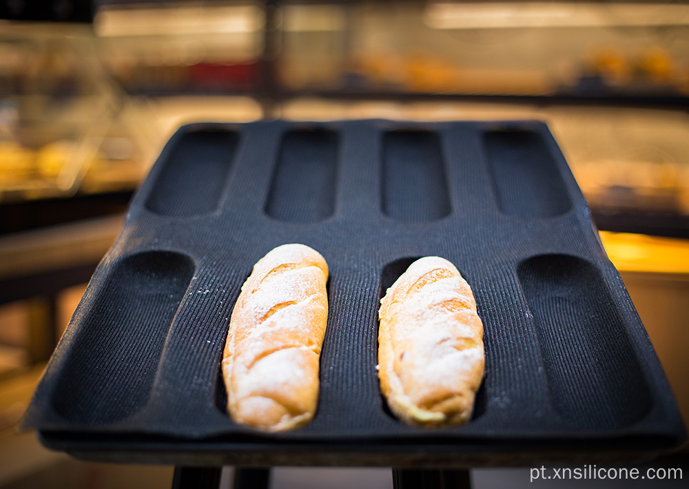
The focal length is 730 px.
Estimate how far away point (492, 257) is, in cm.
45.2
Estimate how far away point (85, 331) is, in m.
0.397
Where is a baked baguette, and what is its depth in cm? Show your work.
Location: (278, 340)
Edge pixels: (262, 428), (294, 244)
Apparent size = √((294 − 262)² + (428 − 244)²) = 187 px
Real size ≈ 10.1 cm
Distance from the camera = focal length × real size ÷ apparent size = 730 × 10.1 ÷ 187 = 39.4 cm
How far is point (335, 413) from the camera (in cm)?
35.7
